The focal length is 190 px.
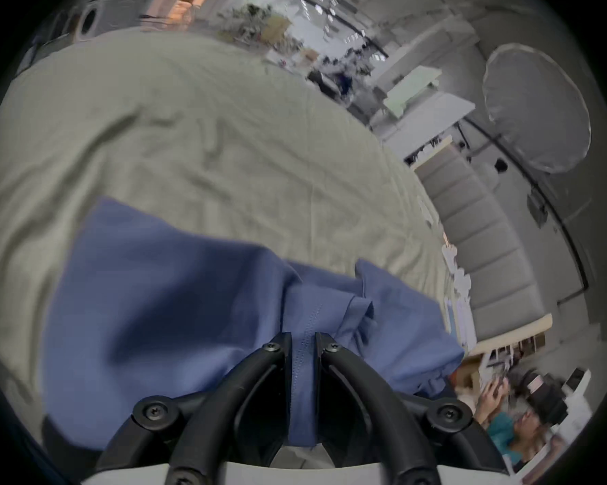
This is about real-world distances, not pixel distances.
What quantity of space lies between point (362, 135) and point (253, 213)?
27.22 inches

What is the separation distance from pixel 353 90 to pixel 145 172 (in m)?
5.123

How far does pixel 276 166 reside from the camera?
0.754ft

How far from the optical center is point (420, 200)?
74.0cm

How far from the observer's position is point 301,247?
0.628 ft

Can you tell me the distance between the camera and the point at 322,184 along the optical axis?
278mm

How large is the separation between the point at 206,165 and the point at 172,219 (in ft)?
0.233

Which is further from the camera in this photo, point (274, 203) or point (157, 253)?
point (274, 203)

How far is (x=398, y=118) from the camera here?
9.788ft

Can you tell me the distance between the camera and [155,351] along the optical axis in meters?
0.082

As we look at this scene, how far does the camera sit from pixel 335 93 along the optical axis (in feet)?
9.898

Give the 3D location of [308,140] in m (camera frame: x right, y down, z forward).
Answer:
(0.010, -0.189, 0.331)

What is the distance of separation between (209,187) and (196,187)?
0.012 metres

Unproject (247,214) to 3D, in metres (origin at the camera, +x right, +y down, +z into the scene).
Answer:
(-0.050, -0.026, 0.170)

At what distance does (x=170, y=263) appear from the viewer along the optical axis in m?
0.103

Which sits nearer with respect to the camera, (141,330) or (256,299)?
(141,330)

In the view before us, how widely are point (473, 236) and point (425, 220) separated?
13.33 inches

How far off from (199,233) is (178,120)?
15.5 centimetres

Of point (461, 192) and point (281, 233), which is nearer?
point (281, 233)

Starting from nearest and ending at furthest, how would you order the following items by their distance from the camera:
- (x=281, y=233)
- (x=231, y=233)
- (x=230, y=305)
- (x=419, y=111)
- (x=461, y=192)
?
(x=230, y=305) < (x=231, y=233) < (x=281, y=233) < (x=461, y=192) < (x=419, y=111)

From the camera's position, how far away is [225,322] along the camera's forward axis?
11.6 centimetres

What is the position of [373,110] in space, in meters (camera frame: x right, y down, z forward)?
(1.758, -3.357, 4.003)

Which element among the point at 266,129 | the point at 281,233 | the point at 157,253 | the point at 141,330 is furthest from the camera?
the point at 266,129
